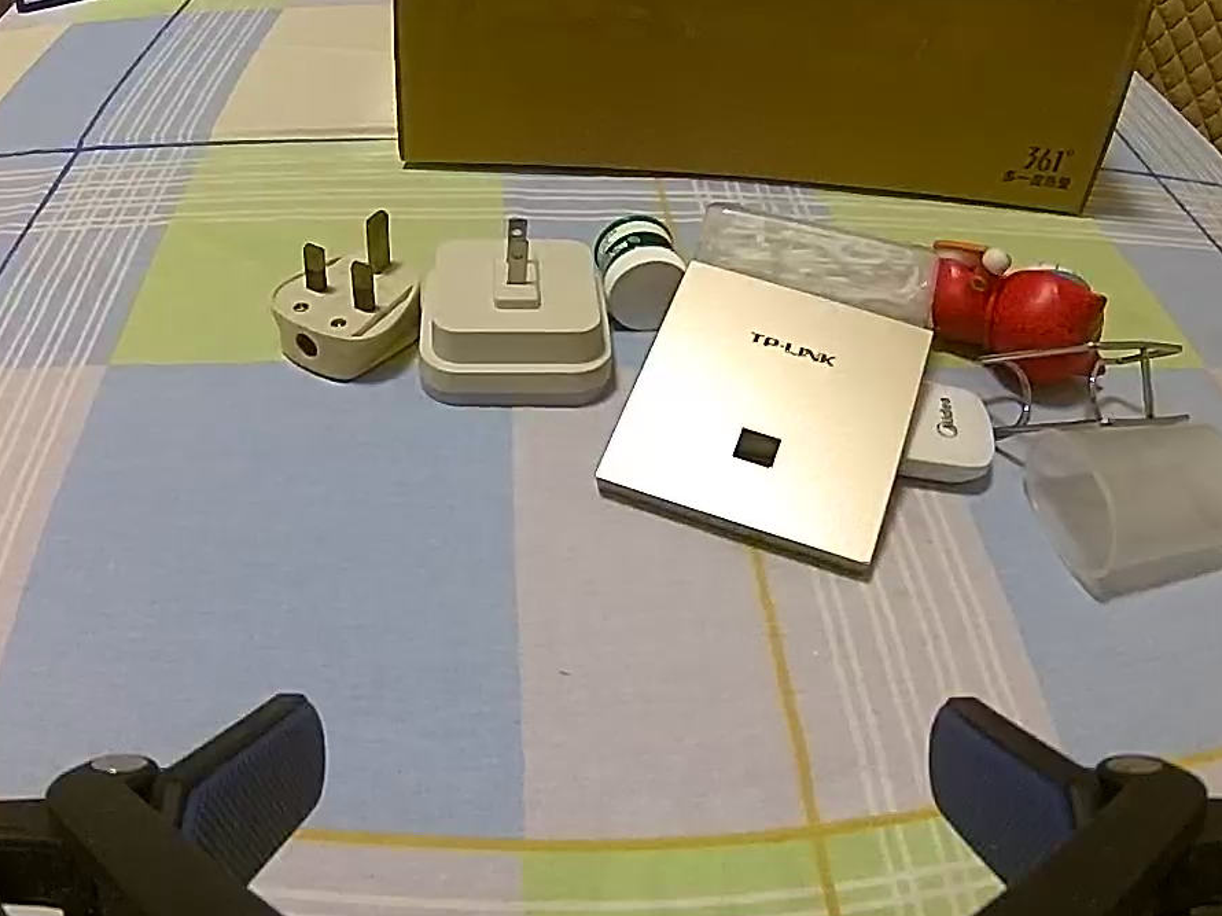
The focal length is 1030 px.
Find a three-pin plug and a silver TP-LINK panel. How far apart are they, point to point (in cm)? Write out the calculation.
Three-pin plug: at (341, 313), depth ≈ 33.2 cm
Silver TP-LINK panel: at (773, 430), depth ≈ 31.0 cm
Offset in the image plane ≈ 14.6 cm
Depth offset = 33.2 - 31.0 = 2.2 cm
Total distance = √(offset in the image plane² + depth offset²) = √(14.6² + 2.2²) = 14.8 cm
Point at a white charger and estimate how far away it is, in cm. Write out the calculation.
Position in the image: (515, 324)
Edge pixels: (514, 404), (520, 219)
Size in the image = √((520 - 514)² + (404 - 219)²) = 185 px
Physical size ≈ 6.1 cm
Distance = focal length × physical size / size in the image = 1030 × 6.1 / 185 = 34.0 cm
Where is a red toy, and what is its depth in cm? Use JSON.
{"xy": [1020, 304], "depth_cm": 34.4}
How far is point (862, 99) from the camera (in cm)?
42.3
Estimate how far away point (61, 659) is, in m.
0.248
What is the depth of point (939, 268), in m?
0.365
